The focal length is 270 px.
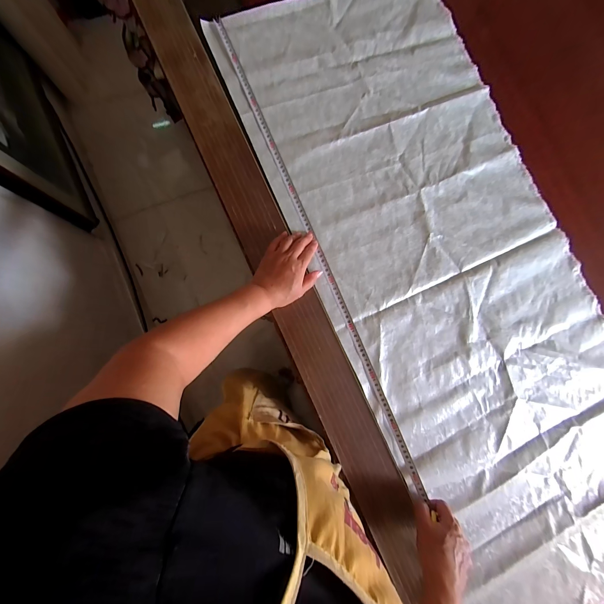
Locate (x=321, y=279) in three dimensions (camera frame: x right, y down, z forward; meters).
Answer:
(0.037, -0.044, 0.532)

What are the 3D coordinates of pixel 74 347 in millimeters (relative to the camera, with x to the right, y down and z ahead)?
(-583, 117, 698)

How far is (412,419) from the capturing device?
0.519 meters

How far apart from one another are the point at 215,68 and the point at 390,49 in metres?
0.391

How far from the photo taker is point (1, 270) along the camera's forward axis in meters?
0.587

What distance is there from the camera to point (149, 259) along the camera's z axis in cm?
130.2

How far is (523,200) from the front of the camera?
1.981 ft

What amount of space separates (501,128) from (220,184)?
64.2cm

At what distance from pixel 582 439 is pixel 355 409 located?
0.461 metres

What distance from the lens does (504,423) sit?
1.749ft

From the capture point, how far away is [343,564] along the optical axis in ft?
0.680

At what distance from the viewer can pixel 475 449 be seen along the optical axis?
1.707 ft

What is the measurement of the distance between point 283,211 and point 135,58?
1.023 m

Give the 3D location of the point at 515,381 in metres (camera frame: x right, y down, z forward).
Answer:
(0.429, 0.160, 0.549)

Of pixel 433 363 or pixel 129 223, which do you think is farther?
pixel 129 223

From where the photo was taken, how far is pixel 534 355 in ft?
1.834

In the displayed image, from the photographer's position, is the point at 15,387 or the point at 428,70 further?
the point at 428,70

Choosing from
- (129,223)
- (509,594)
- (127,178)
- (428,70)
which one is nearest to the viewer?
(509,594)

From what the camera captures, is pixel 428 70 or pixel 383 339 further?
pixel 428 70

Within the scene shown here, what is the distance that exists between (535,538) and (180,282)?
4.661 feet

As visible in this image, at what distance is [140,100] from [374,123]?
1.888m

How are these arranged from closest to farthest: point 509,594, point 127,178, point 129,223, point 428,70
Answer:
point 509,594
point 428,70
point 129,223
point 127,178

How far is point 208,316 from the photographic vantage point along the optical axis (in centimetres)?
38.5
